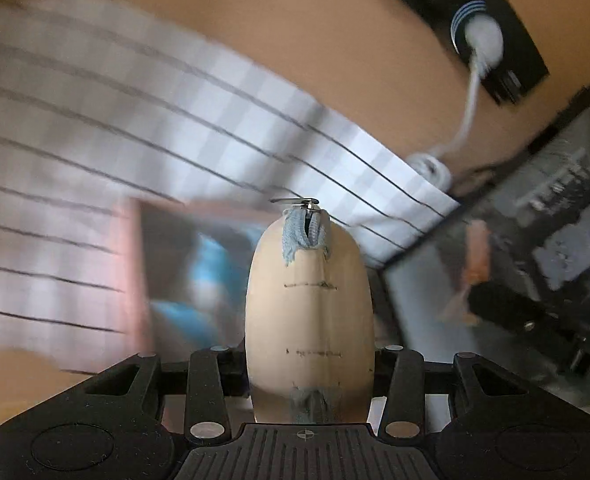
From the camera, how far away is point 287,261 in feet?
0.29

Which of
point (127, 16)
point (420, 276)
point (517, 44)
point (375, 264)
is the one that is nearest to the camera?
point (127, 16)

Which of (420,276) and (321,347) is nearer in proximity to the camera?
(321,347)

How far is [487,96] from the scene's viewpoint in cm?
33.3

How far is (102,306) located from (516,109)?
517mm

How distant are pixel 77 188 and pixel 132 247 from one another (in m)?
0.09

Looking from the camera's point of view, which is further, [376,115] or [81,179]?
[376,115]

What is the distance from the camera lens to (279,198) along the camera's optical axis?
1.138 feet

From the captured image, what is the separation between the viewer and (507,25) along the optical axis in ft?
0.76

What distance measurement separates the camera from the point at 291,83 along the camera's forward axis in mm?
288

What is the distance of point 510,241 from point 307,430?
0.34 metres

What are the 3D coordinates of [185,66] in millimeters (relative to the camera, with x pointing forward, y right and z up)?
(247, -95, 151)

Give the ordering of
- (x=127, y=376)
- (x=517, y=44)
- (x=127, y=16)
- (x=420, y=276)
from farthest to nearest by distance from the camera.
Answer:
(x=420, y=276) → (x=517, y=44) → (x=127, y=16) → (x=127, y=376)

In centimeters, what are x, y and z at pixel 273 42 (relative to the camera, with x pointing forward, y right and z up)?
(25.6, -2.0, 17.7)

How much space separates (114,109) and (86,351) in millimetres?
197

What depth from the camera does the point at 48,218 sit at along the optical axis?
0.22 metres

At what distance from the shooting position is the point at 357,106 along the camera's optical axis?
330 millimetres

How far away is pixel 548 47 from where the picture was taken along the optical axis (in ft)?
0.84

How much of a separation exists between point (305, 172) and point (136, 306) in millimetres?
227

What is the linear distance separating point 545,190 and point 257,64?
0.32m

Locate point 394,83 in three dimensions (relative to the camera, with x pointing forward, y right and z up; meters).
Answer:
(0.310, 0.104, 0.167)

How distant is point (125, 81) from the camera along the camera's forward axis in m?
0.23

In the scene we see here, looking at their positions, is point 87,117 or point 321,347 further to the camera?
point 87,117
